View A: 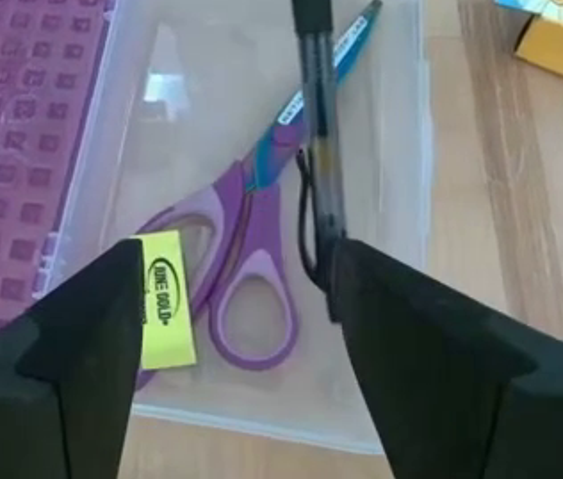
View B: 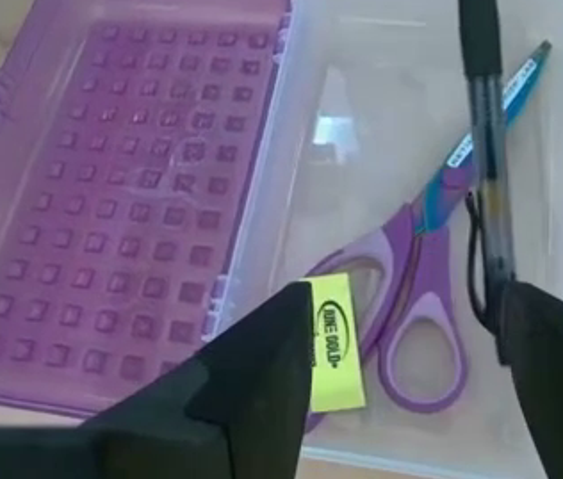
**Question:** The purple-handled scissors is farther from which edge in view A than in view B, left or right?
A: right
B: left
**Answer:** A

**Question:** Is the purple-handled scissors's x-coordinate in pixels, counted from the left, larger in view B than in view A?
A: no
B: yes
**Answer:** B

